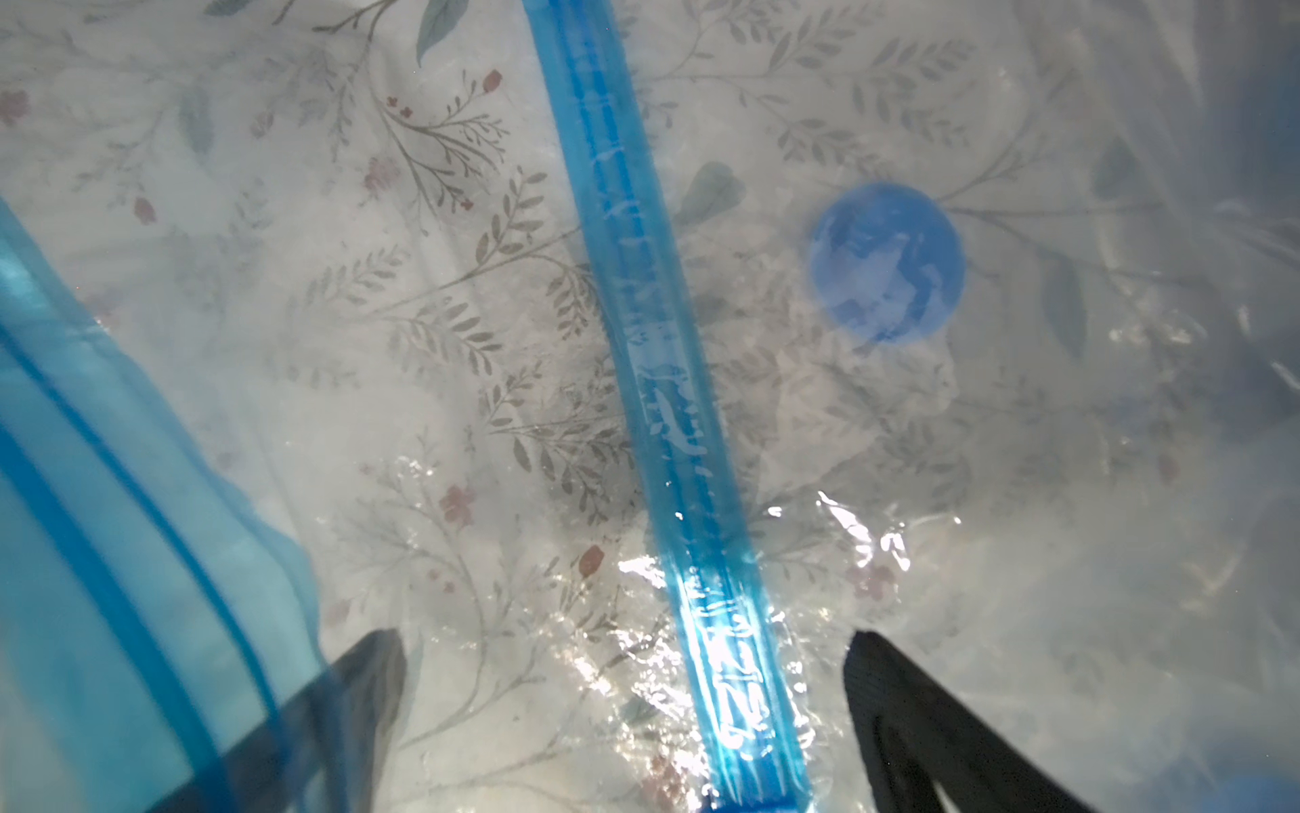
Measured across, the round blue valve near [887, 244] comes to six centimetres.
